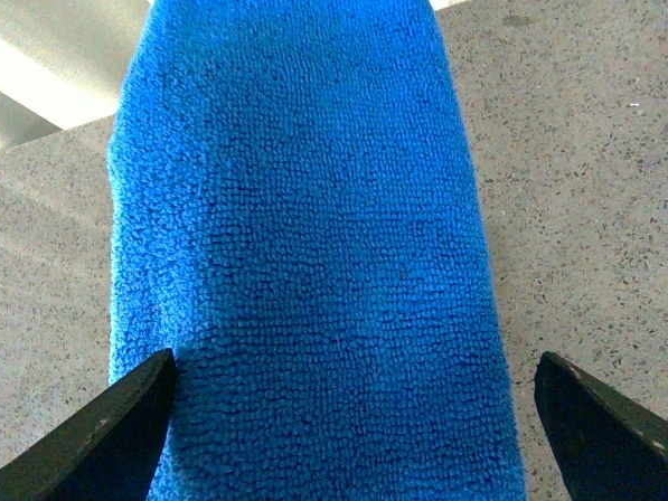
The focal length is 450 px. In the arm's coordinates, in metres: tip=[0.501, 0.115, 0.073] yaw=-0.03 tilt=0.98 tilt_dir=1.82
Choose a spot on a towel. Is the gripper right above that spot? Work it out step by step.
Towel: at (299, 239)
Going straight down, the gripper lands at: (348, 368)
Offset right in the picture: about -0.008 m
Offset up in the picture: about 0.030 m
Picture right, in the arm's axes = (cos(yaw), sin(yaw)) = (cos(-0.03), sin(-0.03)) = (1.000, -0.030)
Picture up, in the arm's axes = (-sin(yaw), cos(yaw)) = (0.030, 1.000)
Move = offset right * picture right + offset up * picture up = -0.008 * (1.000, -0.030) + 0.030 * (0.030, 1.000) = (-0.007, 0.030) m
Target = tip + move = (0.501, 0.115) + (-0.007, 0.030) = (0.494, 0.145) m
Length of the move = sqrt((-0.007)^2 + 0.030^2) = 0.031 m
Lined up (within 0.02 m)? 0.031 >= 0.02, so no
